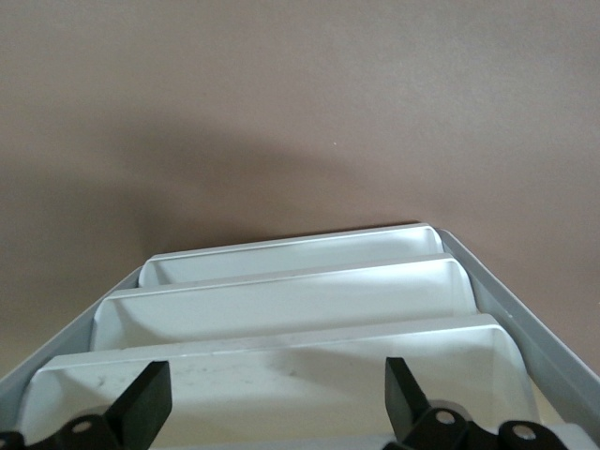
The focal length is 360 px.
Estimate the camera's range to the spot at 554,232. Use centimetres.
31.3 centimetres.

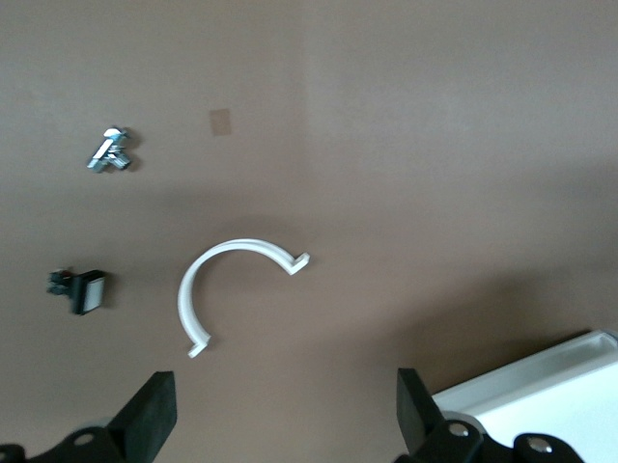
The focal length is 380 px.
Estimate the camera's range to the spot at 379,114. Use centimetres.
44.0 centimetres.

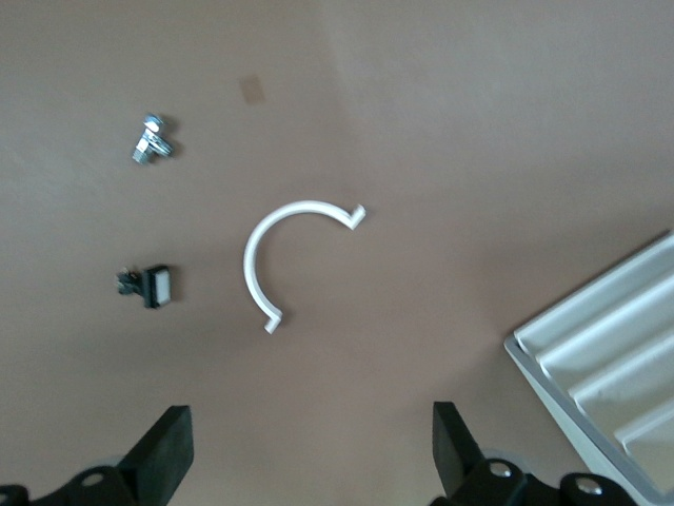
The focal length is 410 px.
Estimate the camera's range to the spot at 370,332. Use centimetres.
54.9 centimetres.

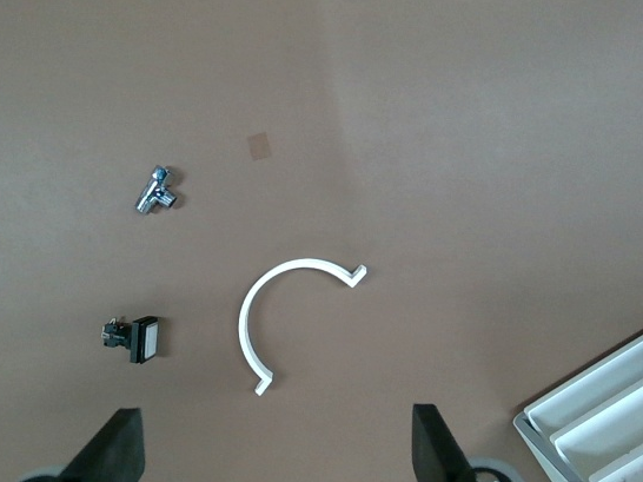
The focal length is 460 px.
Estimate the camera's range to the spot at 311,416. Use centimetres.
56.6 centimetres.

